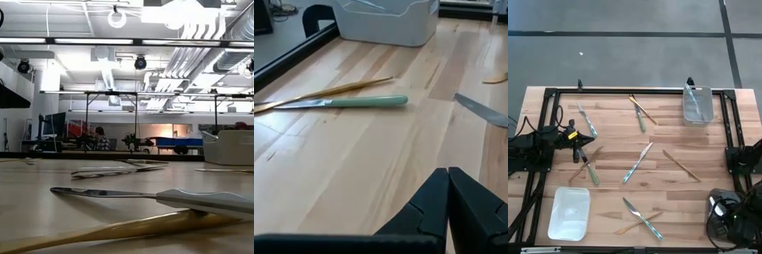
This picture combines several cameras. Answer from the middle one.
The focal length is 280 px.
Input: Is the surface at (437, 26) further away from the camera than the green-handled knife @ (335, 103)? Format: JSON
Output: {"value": true}
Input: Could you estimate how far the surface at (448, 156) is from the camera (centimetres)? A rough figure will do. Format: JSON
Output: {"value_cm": 28}
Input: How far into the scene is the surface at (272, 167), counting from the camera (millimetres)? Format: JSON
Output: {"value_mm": 292}
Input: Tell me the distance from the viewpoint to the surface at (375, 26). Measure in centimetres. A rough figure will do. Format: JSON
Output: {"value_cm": 52}
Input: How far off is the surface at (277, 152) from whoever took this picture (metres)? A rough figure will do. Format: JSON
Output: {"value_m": 0.31}
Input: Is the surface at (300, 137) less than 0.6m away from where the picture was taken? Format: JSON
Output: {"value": true}
